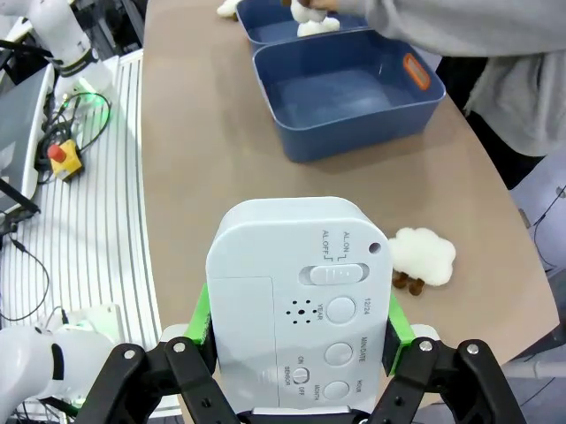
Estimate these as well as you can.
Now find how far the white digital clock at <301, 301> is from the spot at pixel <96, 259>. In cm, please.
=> around 68.7 cm
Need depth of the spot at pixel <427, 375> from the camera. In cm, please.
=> around 8.1 cm
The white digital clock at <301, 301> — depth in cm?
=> around 10.7 cm
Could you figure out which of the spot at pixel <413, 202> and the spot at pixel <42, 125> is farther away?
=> the spot at pixel <42, 125>
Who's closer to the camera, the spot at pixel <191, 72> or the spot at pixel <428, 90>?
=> the spot at pixel <428, 90>
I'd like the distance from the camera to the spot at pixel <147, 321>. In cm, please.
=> around 58.1 cm
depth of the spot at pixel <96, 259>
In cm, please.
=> around 64.0 cm
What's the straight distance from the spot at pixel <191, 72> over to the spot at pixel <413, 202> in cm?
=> around 50.7 cm
